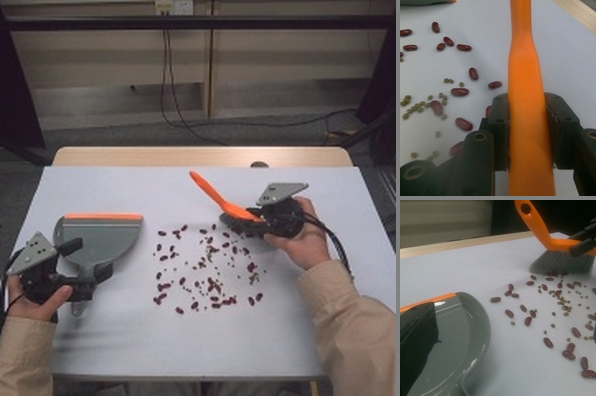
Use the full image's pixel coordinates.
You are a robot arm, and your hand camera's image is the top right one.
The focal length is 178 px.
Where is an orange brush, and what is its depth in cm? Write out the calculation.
Position in the image: (525, 106)
Edges: (508, 98), (545, 97)
Size in the image = √((545 - 508)² + (98 - 97)²) = 37 px
True size ≈ 1.9 cm
Depth = focal length · true size / size in the image = 178 · 1.9 / 37 = 9.1 cm
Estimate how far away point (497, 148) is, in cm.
7.6
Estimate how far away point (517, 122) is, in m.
0.09
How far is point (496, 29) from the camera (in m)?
0.24
